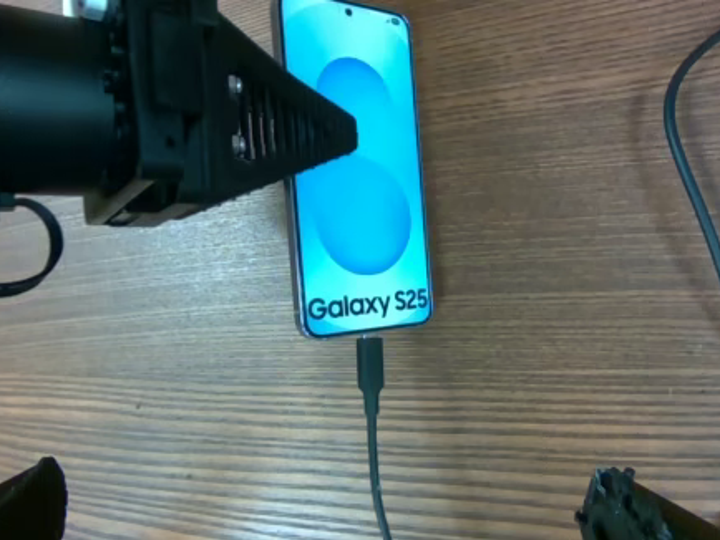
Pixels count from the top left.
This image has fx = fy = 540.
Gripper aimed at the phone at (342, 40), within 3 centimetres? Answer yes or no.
no
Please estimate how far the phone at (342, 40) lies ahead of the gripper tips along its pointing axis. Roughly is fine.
7 inches
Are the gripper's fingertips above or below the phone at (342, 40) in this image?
below
